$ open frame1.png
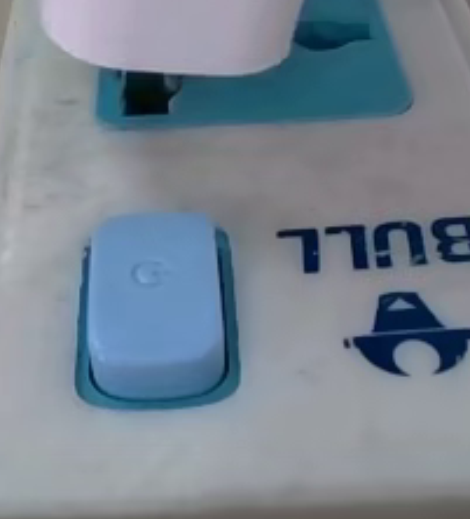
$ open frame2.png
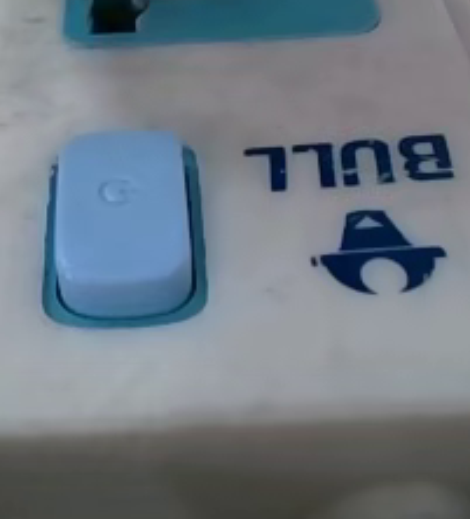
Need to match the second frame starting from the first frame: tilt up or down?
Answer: Down
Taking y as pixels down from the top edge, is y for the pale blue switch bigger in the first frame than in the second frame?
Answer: Yes
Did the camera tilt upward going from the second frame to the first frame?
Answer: Yes
